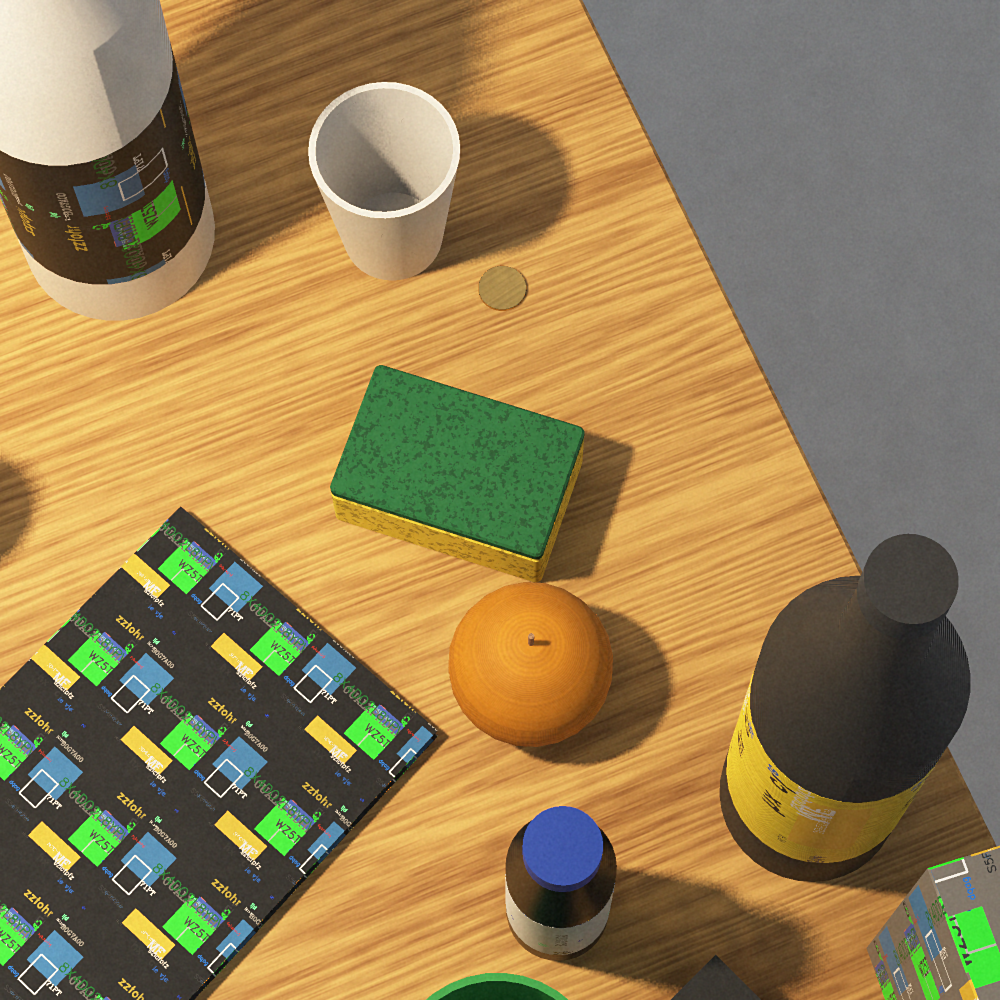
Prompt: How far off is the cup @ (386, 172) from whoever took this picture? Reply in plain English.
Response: Estimated at 46.1 in.

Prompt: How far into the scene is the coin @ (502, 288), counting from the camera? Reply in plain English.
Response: Looks like 46.2 in.

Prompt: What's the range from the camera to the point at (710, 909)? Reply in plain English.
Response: It's about 42.5 in away.

